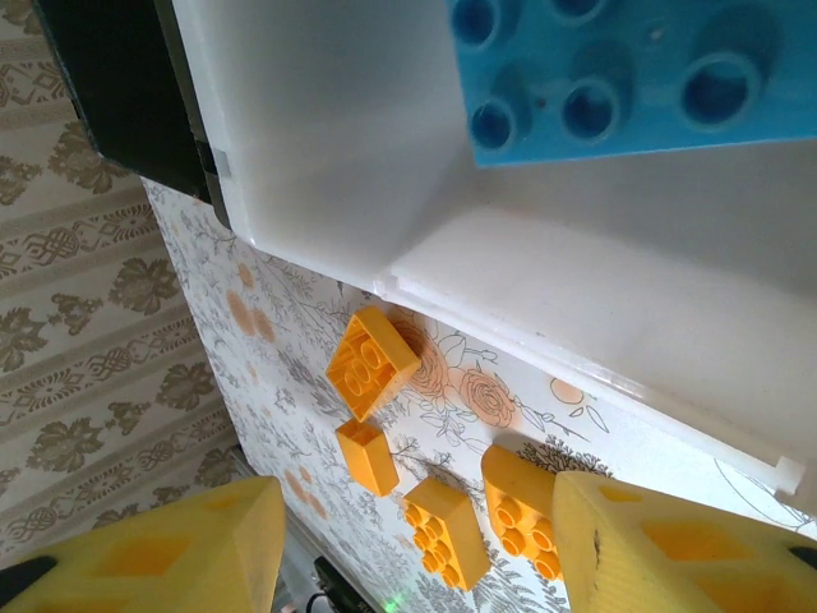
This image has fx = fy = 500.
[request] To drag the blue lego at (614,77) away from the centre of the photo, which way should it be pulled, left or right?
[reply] right
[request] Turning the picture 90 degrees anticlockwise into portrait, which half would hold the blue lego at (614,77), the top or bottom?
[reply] top
